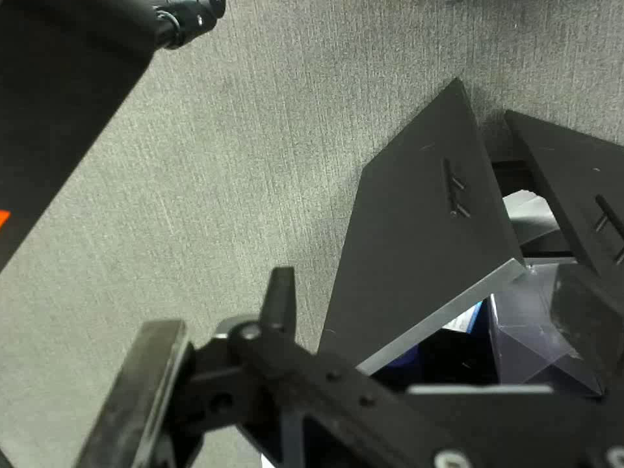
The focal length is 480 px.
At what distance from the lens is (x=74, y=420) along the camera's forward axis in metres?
2.155

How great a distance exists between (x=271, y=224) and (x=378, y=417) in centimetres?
135.6

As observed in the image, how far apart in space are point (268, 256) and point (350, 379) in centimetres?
141.2

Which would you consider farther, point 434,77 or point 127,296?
point 127,296

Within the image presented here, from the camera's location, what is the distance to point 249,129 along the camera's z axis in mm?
1293

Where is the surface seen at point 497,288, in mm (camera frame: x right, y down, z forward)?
(174, 51, 436)

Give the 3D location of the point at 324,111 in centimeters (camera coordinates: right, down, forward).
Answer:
(3.2, -31.4, 122.1)

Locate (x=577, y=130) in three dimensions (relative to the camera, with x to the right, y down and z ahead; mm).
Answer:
(638, -250, 1110)

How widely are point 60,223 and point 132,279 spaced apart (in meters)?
0.285

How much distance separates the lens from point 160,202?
147.3cm

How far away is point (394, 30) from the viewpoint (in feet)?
3.564

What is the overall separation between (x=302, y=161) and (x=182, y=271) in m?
0.589

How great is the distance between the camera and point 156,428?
0.283 ft

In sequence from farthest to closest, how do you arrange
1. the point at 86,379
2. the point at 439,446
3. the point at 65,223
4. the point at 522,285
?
the point at 86,379 > the point at 65,223 > the point at 522,285 > the point at 439,446

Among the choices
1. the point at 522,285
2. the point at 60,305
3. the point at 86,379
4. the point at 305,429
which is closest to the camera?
the point at 305,429

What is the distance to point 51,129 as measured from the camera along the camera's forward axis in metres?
0.112

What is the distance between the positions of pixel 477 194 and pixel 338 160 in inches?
29.53

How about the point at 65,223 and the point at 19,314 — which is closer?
the point at 65,223

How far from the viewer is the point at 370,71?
3.761 ft

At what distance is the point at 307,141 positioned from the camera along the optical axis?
127.3 cm

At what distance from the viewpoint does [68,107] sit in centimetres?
11.0

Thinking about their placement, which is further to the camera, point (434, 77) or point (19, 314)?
point (19, 314)

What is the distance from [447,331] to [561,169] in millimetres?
345
